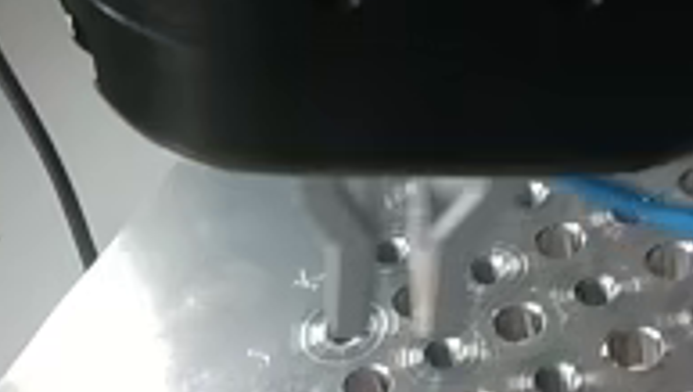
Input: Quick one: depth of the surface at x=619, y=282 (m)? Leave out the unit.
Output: 0.188
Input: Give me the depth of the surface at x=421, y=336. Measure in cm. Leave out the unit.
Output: 19.1
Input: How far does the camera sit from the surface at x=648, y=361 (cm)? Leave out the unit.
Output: 17.6
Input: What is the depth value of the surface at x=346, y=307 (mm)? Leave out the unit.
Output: 194
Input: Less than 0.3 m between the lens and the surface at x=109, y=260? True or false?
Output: true
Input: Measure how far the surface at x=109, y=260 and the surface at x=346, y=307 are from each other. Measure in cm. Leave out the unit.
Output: 6.0
